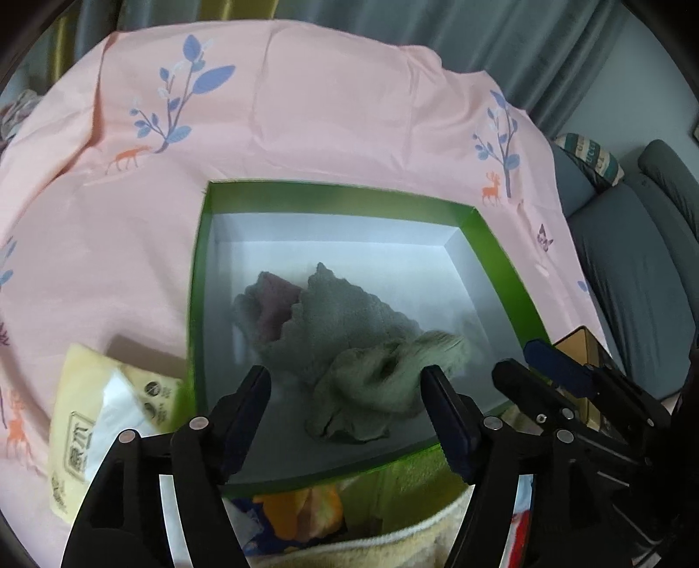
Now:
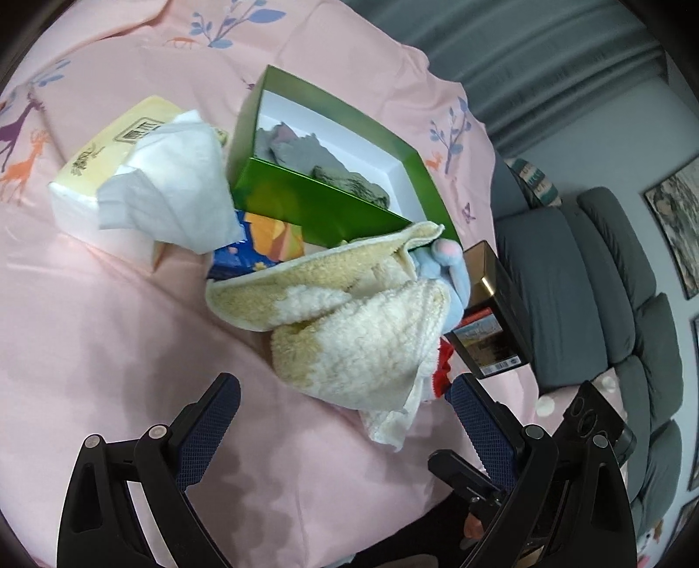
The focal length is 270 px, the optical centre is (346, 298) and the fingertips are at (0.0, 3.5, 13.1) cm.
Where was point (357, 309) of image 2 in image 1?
out of view
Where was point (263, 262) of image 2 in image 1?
[293, 545]
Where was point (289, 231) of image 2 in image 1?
[316, 495]
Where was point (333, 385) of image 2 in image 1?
out of view
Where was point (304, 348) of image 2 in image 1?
out of view
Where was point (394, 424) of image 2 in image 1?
out of view
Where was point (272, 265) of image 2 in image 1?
[304, 547]
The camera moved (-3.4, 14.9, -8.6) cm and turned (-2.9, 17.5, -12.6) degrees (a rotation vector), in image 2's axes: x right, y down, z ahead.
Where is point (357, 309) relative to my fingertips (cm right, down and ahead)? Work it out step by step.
In image 1: out of view, so can't triangulate
Depth by eye ~ 13.7 cm
Right of the camera = (x - centre x) * depth / focal length = (357 - 346) * 13.7 / 270 = 0.6 cm
Down from the camera = (y - centre y) * depth / focal length = (309 - 298) * 13.7 / 270 = 0.6 cm
Offset = (right, down, depth) - fingertips = (0.6, 0.6, 13.7) - (0.0, 3.5, 13.1) = (0.6, -2.9, 0.6) cm
Between the fingers? no
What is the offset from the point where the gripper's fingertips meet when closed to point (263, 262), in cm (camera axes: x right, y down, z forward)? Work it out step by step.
In image 1: (293, 545)
Lens distortion: too large to triangulate
Depth by eye ~ 17.7 cm
Right of the camera ~ -5.7 cm
Down from the camera ~ -2.5 cm
Offset = (right, down, depth) - fingertips = (-5.7, -2.5, 17.7) - (0.0, 3.5, 13.1) = (-5.7, -6.0, 4.6) cm
Between the fingers? no
